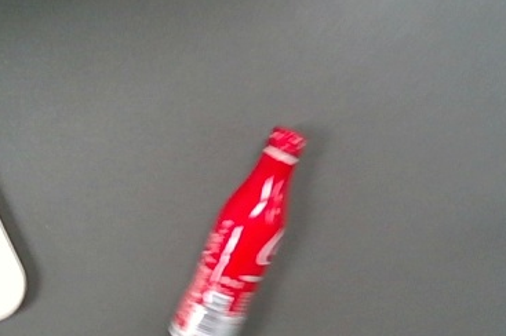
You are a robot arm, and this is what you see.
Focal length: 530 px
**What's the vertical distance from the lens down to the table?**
Approx. 17.3 in

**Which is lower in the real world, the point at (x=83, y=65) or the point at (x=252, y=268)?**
The point at (x=83, y=65)

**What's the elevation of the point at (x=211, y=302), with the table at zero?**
Approx. 1.9 in

